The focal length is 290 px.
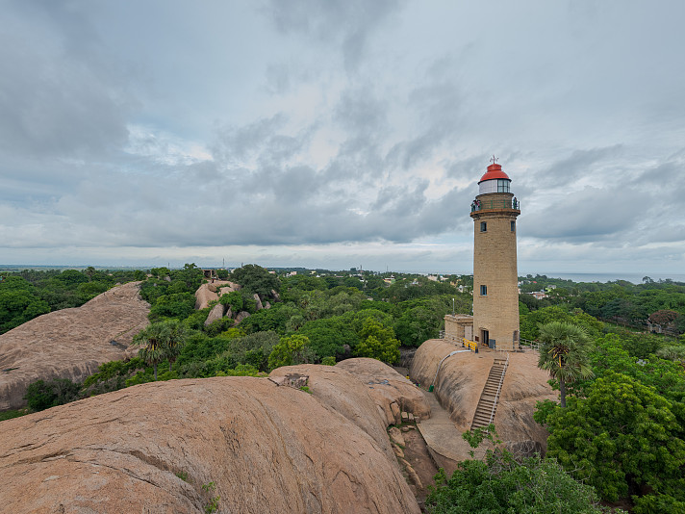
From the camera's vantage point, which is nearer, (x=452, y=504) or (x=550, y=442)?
(x=452, y=504)

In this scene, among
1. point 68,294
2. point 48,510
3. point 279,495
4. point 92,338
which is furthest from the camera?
point 68,294

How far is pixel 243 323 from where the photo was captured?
42.1 meters

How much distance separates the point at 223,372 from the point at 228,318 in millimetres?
27489

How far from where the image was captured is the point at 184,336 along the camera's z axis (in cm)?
2594

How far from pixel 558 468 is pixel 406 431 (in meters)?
12.1

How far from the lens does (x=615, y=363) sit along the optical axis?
1565 cm

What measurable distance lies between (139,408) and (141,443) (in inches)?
70.2

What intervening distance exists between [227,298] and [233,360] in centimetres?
2442

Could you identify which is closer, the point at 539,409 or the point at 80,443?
the point at 80,443

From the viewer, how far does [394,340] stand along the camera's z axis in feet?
109

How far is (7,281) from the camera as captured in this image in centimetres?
5742

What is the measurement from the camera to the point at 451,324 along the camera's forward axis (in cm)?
2795

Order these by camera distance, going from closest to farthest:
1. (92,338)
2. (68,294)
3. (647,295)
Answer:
(92,338), (68,294), (647,295)

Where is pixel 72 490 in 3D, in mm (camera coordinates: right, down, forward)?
(-4080, 3560, 4508)

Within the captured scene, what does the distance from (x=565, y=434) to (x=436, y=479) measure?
616 centimetres

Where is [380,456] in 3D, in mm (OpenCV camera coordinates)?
(1680, 8682, 12315)

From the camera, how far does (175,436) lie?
6.94m

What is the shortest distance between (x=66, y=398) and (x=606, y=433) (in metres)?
35.6

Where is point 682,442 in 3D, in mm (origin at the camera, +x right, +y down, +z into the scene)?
(12451, 6809, 9968)

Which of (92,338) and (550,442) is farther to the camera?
(92,338)

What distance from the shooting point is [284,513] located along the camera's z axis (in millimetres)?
7740

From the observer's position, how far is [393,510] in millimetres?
10574
